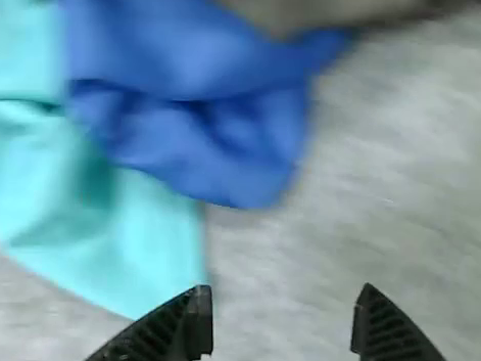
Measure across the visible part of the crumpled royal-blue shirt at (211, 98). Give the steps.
Real size ≈ 10.0 cm
Edge pixels: (68, 63), (307, 123)
Apparent size = √((307 − 68)² + (123 − 63)²) = 246 px
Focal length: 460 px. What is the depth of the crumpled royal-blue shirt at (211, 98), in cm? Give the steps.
Distance from the camera = focal length × real size / apparent size = 460 × 10.0 / 246 = 18.7 cm
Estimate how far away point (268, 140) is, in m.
0.20
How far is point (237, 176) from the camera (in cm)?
18.5
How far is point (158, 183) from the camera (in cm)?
20.2
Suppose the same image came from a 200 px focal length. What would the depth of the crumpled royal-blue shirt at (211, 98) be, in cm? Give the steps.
Distance from the camera = focal length × real size / apparent size = 200 × 10.0 / 246 = 8.1 cm
